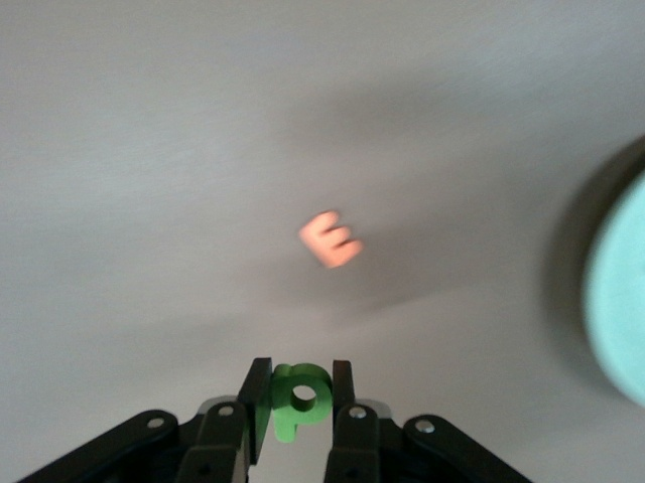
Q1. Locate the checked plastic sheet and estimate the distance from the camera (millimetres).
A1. no checked plastic sheet in view

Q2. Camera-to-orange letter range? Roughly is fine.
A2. about 234 millimetres

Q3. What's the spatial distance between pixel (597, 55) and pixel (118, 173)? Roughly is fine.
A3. about 282 millimetres

